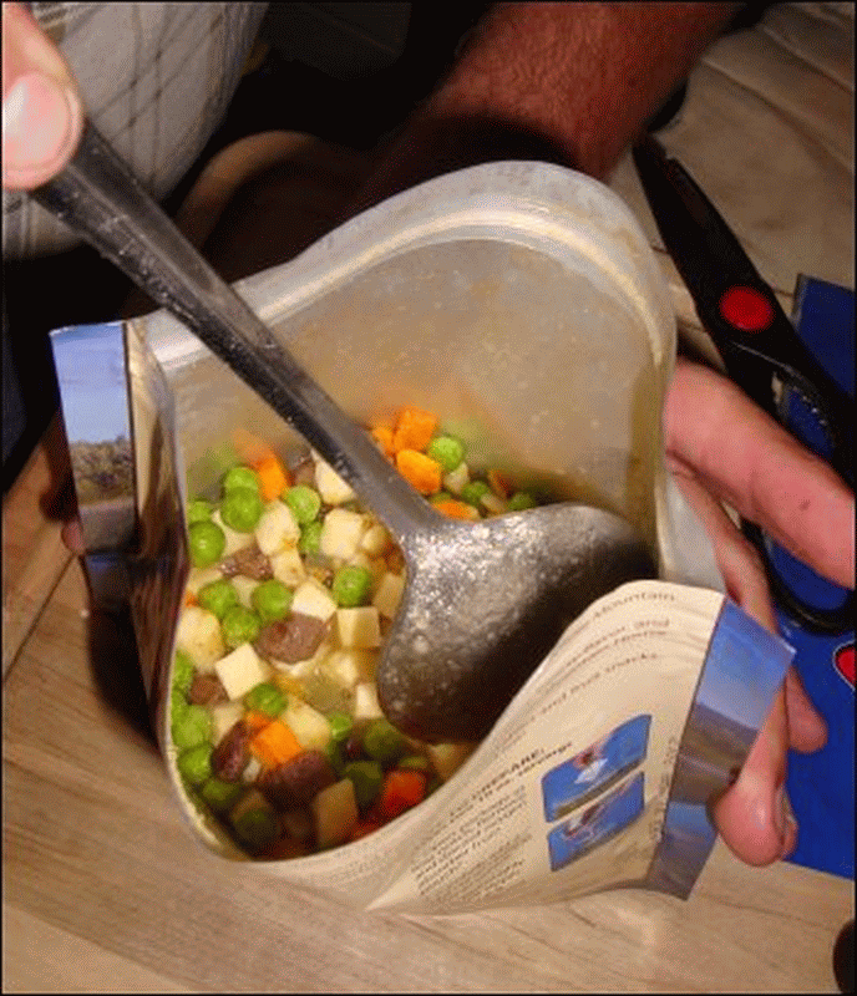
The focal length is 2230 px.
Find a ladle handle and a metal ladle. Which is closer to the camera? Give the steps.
Ladle handle: at (219, 320), depth ≈ 44.0 cm
Metal ladle: at (446, 560), depth ≈ 49.2 cm
Compare the depths: 44.0 < 49.2
Closer: ladle handle
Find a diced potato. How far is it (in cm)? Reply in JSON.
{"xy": [199, 636], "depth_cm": 52.6}
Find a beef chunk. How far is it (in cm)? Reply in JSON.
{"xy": [297, 779], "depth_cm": 51.8}
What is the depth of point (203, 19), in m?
0.651
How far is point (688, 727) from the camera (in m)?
0.473
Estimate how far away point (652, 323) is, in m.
0.472
